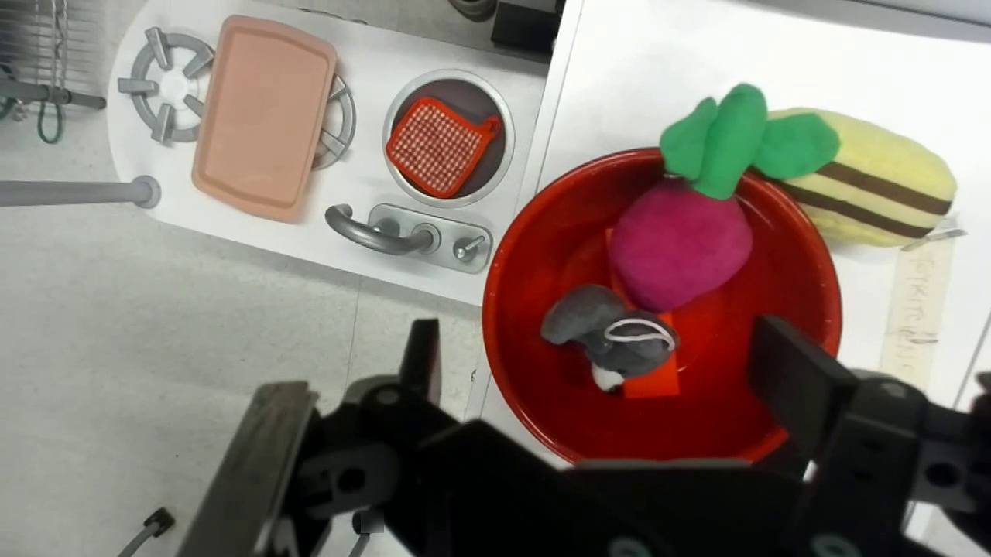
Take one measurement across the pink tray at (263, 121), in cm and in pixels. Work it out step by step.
Real span ≈ 15.3 cm
Edge pixels: (205, 104), (322, 133)
Span in the image = √((322 − 205)² + (133 − 104)²) = 121 px
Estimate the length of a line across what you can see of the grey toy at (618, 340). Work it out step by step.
Real span ≈ 5.7 cm
Edge pixels: (561, 298), (656, 368)
Span in the image = √((656 − 561)² + (368 − 298)²) = 118 px
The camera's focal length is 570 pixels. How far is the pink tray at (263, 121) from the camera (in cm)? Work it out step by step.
Depth = focal length × real span / span in the image = 570 × 15.3 / 121 = 72.1 cm
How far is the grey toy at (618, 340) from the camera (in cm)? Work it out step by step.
Depth = focal length × real span / span in the image = 570 × 5.7 / 118 = 27.5 cm
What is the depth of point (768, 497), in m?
0.088
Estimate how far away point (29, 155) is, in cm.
128.4
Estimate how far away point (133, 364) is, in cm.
135.6
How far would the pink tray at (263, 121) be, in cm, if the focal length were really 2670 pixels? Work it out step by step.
Depth = focal length × real span / span in the image = 2670 × 15.3 / 121 = 337.6 cm
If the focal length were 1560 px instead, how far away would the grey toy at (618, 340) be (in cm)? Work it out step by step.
Depth = focal length × real span / span in the image = 1560 × 5.7 / 118 = 75.4 cm
